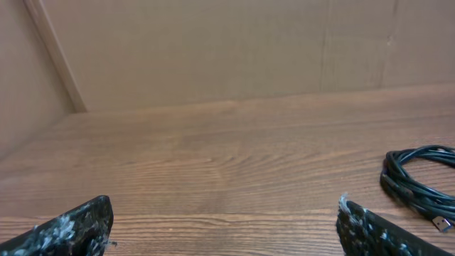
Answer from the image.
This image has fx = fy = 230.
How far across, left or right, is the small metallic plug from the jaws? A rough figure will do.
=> About 229 mm right, I think.
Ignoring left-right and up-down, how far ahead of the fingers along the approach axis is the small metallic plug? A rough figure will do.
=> Still 105 mm.
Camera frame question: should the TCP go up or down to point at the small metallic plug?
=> Down in the wrist-cam view.
